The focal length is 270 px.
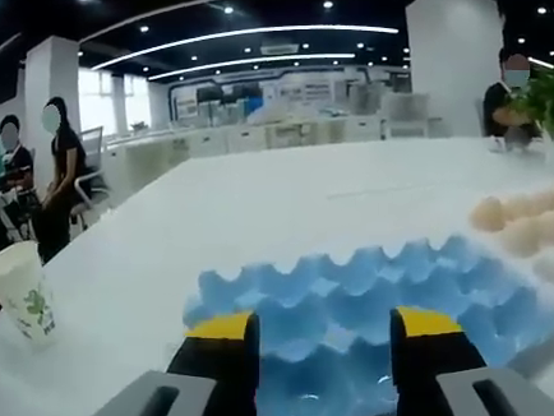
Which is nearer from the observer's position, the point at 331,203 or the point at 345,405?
the point at 345,405

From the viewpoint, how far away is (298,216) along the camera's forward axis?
0.393 m

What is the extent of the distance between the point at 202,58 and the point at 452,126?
15.938 feet

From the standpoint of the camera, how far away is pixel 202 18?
3.744 metres

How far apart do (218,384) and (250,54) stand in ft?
18.697

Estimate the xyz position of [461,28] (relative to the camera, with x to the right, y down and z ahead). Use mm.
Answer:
(2169, -2183, 2174)

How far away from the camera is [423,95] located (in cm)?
265.7

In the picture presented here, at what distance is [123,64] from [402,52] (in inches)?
240.48

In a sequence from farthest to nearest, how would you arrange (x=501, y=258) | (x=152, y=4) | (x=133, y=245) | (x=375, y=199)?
(x=152, y=4), (x=375, y=199), (x=133, y=245), (x=501, y=258)

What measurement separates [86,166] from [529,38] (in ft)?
19.695

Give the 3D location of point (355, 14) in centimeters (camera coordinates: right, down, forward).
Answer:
(126.9, -341.2, 374.4)

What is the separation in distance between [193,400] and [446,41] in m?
3.675

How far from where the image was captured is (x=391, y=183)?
1.603ft

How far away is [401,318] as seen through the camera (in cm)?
9.1

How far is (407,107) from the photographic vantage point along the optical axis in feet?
8.883

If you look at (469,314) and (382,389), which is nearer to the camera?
(382,389)

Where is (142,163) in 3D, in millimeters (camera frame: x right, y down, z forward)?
(-1541, -461, 2774)

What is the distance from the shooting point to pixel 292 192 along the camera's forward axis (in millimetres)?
509

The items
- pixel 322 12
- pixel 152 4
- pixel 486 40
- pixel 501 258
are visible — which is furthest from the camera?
pixel 322 12

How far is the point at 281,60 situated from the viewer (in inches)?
189.00

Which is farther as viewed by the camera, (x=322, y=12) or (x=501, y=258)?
(x=322, y=12)

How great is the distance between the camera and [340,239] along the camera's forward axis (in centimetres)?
31.4

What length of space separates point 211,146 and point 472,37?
340.2 centimetres
